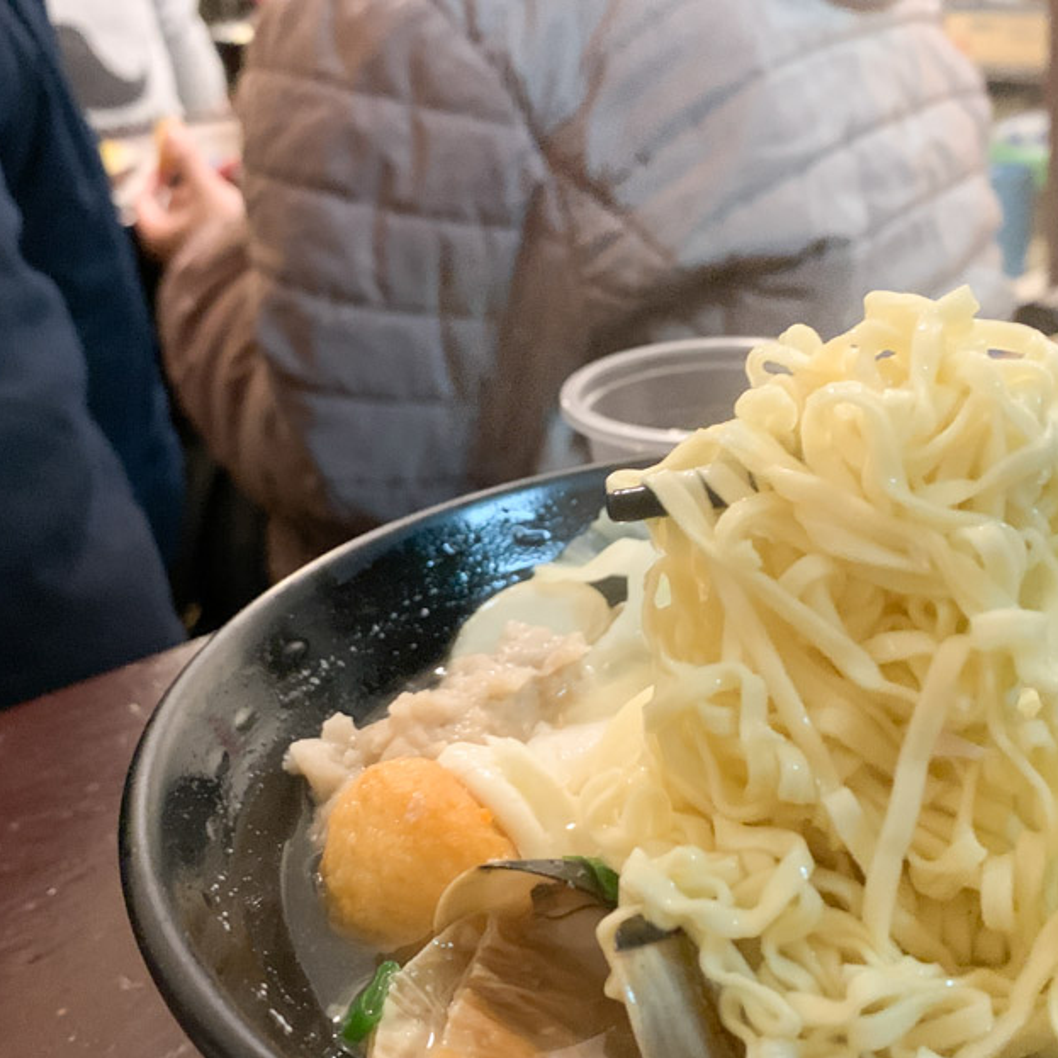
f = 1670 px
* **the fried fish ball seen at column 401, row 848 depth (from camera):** 33 centimetres.
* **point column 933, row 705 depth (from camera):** 30 centimetres.
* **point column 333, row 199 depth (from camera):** 56 centimetres.
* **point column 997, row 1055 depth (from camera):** 29 centimetres.
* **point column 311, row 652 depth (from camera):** 36 centimetres.
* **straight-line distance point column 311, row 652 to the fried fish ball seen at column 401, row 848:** 6 centimetres.
